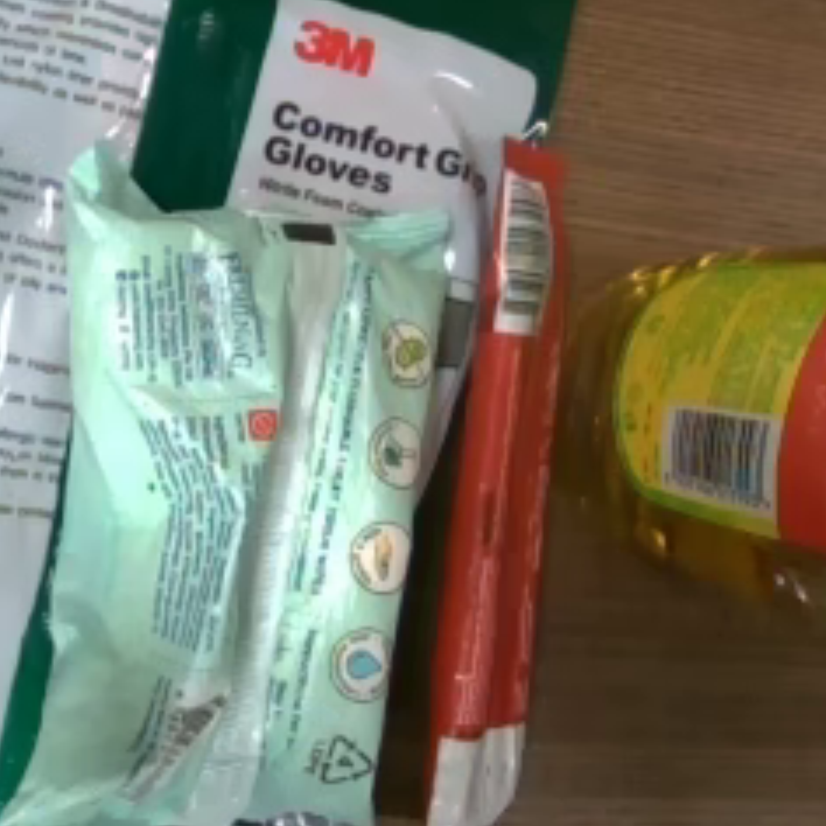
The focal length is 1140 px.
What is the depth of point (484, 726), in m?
0.231
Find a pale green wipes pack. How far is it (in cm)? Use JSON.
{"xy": [257, 316], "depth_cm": 19.5}
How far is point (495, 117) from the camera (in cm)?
23.5
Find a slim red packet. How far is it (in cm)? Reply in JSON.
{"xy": [491, 579], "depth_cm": 23.2}
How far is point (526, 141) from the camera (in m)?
0.240
